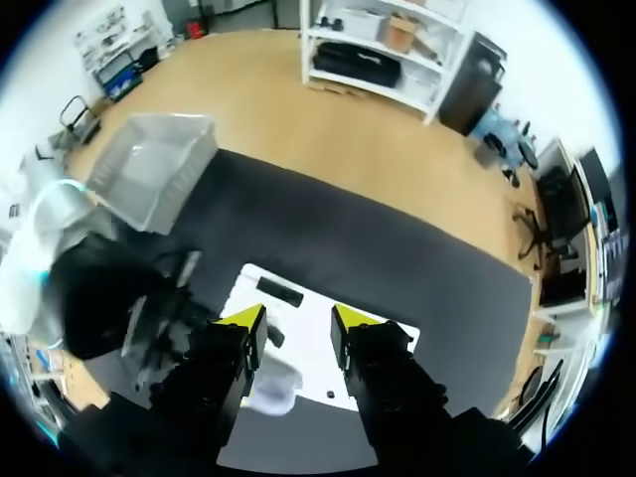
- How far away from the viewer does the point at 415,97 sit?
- 131 cm.
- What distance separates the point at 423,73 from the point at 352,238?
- 186 cm.
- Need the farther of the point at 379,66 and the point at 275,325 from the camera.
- The point at 379,66.
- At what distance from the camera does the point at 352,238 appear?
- 33 cm.
